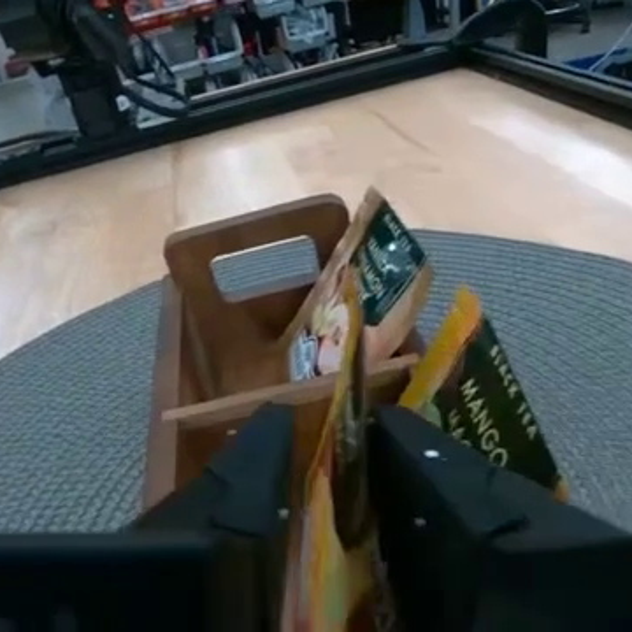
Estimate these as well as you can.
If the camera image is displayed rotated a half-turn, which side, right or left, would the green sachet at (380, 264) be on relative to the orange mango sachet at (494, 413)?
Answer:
right
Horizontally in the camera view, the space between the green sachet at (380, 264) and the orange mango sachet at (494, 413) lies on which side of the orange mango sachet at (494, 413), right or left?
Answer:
left
